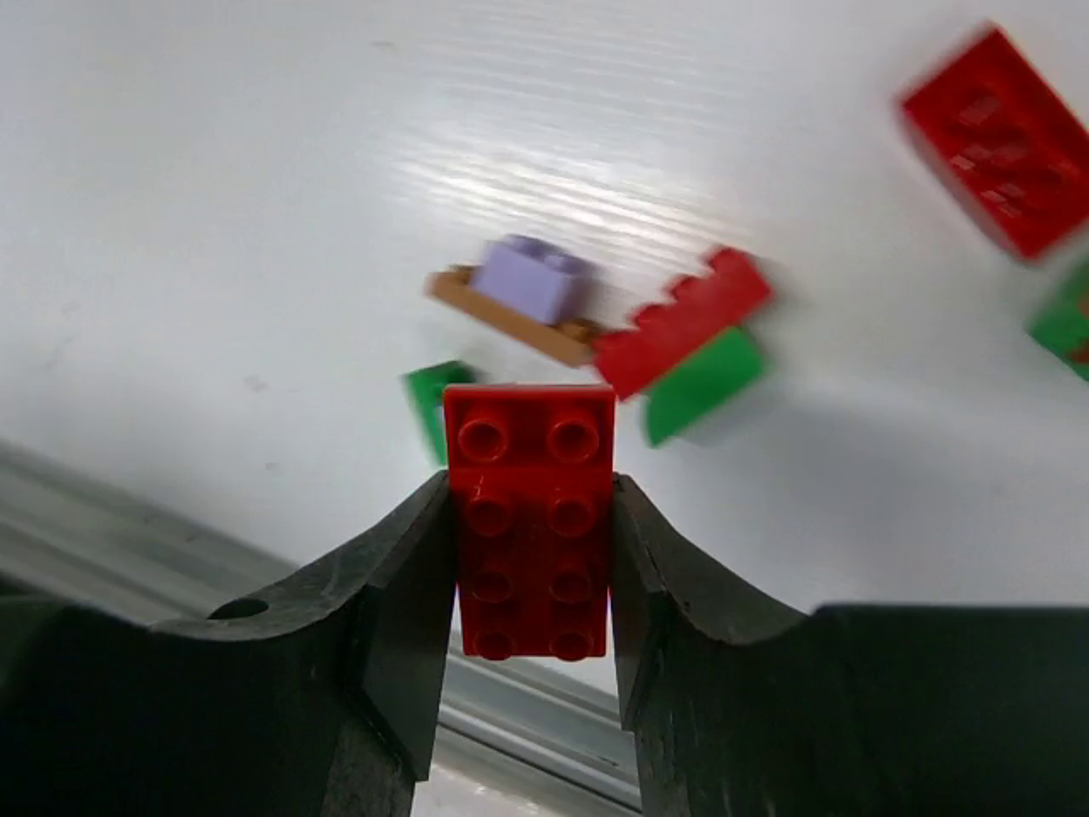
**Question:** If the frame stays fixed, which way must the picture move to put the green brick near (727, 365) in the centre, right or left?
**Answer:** left

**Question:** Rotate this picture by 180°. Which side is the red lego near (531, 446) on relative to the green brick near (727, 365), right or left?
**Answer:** right

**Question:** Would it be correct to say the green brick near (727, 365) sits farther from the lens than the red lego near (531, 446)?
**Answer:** yes

